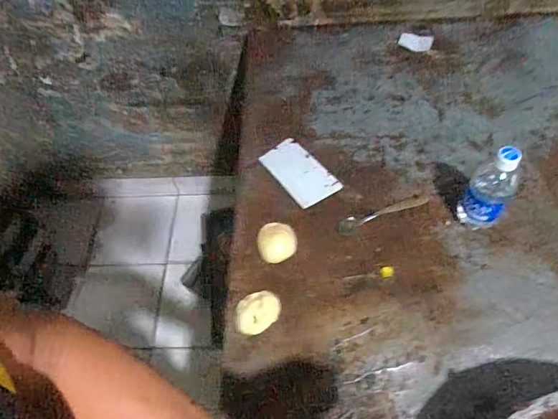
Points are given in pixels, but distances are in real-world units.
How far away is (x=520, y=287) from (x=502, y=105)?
0.36 metres

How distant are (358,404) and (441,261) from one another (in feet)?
0.84

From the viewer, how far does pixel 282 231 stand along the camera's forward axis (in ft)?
2.33

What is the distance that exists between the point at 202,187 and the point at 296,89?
0.80 metres

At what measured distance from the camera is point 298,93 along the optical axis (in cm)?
97.1

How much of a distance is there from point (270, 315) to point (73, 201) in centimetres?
134.4

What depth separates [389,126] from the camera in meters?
0.84

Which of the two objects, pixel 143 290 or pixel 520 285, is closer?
pixel 520 285

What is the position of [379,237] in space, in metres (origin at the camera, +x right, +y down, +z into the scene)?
(0.166, 0.046, 0.715)

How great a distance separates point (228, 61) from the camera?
110.2 cm

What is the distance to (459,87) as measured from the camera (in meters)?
0.87

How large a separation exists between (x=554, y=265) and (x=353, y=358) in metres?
0.35

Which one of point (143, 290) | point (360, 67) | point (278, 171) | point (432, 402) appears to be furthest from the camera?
point (143, 290)

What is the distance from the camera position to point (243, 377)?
623 mm

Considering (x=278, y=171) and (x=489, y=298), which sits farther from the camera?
(x=278, y=171)

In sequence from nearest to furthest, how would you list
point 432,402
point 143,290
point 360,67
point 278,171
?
1. point 432,402
2. point 278,171
3. point 360,67
4. point 143,290

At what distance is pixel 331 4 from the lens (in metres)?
0.98

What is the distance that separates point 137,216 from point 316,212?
3.849 ft

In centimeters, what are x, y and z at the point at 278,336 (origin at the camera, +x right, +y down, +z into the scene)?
(-0.1, 19.0, 64.3)

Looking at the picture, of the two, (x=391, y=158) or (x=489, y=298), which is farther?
(x=391, y=158)

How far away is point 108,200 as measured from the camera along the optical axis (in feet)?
5.73

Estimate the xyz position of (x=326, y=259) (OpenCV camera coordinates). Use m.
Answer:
(0.078, 0.082, 0.707)

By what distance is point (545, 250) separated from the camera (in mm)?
686
